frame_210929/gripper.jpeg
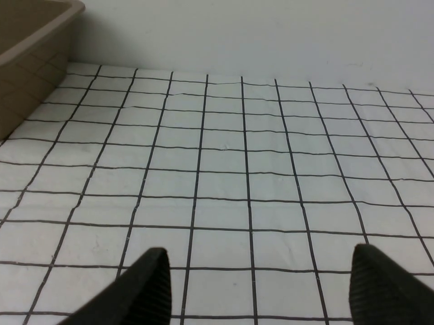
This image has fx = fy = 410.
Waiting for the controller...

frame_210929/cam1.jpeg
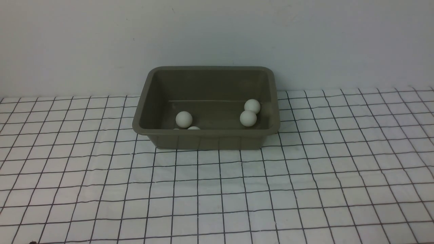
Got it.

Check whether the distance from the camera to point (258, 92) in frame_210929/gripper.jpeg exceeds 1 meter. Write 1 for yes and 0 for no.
0
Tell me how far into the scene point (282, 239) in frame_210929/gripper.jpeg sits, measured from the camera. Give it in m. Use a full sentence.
The camera sees point (282, 239) in frame_210929/gripper.jpeg at a depth of 0.325 meters.
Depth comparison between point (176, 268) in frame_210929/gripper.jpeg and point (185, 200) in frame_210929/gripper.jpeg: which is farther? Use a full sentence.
Of point (176, 268) in frame_210929/gripper.jpeg and point (185, 200) in frame_210929/gripper.jpeg, the more distant from the viewpoint is point (185, 200) in frame_210929/gripper.jpeg.
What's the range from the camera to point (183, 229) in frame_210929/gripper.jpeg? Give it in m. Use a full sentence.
From where the picture was taken, point (183, 229) in frame_210929/gripper.jpeg is about 0.331 meters away.
